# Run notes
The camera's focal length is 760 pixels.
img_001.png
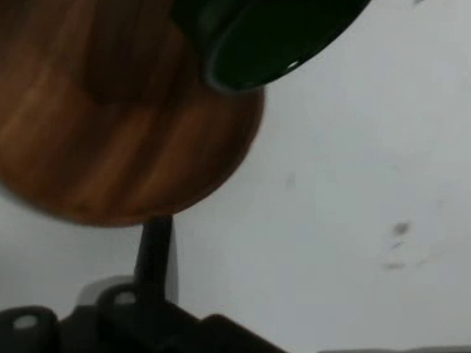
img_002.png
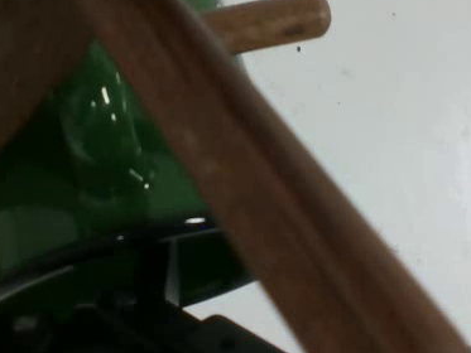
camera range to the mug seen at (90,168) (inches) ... 6
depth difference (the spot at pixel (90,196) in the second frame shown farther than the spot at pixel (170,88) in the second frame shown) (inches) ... 3
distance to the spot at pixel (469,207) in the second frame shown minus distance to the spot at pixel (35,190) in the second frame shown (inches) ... 11
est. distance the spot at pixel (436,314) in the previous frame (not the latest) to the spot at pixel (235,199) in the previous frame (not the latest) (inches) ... 5
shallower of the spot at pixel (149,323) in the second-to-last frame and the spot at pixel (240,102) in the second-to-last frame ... spot at pixel (149,323) in the second-to-last frame
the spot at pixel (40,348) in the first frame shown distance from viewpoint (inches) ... 5
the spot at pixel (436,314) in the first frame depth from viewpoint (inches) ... 15
